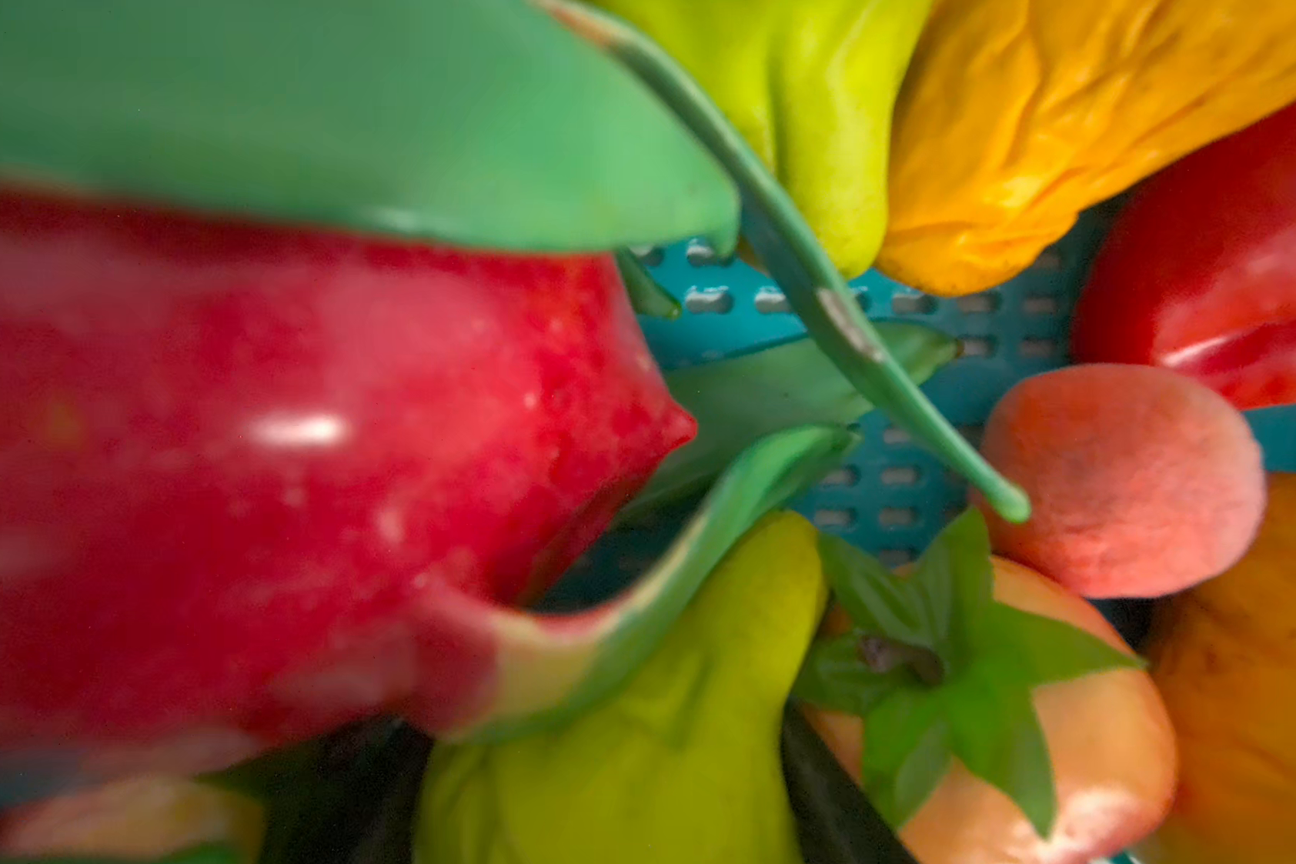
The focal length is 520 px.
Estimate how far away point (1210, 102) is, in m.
0.07
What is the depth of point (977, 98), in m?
0.08
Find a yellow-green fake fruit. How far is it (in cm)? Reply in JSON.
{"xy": [796, 58], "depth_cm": 6.2}
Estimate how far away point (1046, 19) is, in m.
0.07
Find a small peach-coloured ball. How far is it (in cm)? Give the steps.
Location: (1129, 449)
Endpoints: (1119, 365), (1119, 596)
Size in pixels = 596 - 365 = 231 px
Physical size ~ 3.7 cm
Distance = focal length * physical size / size in pixels = 520 * 3.7 / 231 = 8.3 cm
